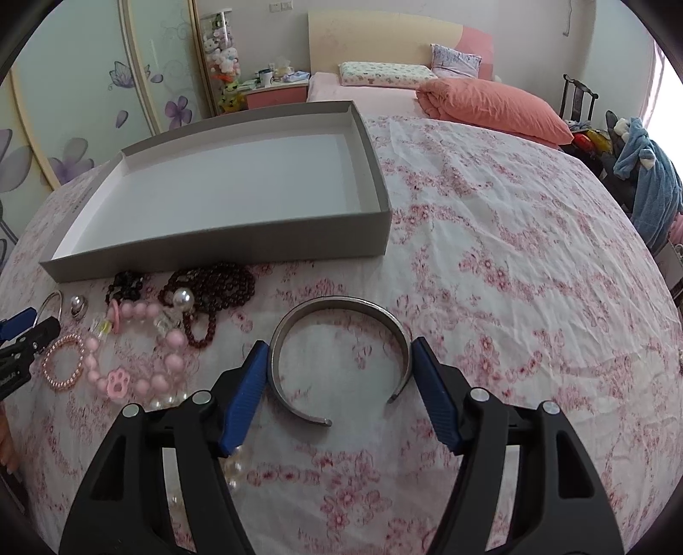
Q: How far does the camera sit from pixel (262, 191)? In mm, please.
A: about 197 millimeters
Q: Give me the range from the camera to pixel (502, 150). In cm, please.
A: about 26.2 centimeters
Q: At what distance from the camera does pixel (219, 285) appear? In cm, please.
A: about 14.0 centimeters
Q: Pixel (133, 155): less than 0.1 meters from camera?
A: no
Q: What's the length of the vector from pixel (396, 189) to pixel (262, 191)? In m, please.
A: about 0.106 meters
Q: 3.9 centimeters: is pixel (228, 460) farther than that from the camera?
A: yes
